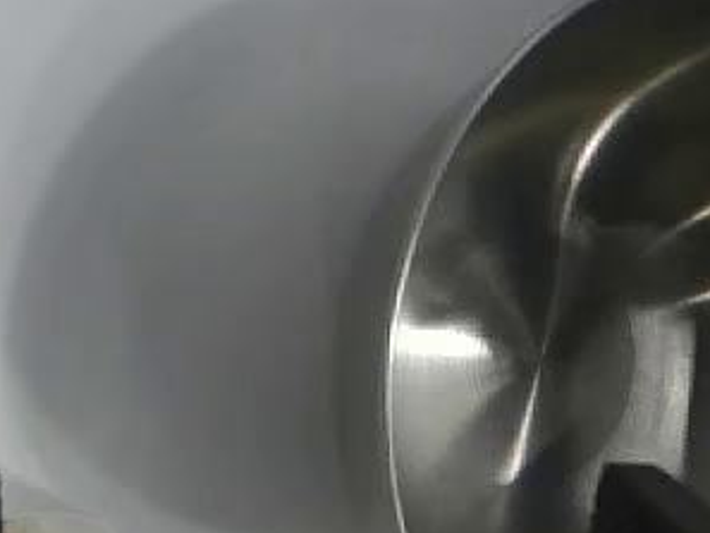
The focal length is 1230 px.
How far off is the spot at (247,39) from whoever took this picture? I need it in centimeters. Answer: 35.4
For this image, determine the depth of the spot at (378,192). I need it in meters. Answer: 0.369
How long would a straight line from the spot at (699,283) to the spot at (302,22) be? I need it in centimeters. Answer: 13.5
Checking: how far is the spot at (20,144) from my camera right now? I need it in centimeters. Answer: 32.5
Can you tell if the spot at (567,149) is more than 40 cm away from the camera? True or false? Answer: false
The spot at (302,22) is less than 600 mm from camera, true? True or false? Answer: true
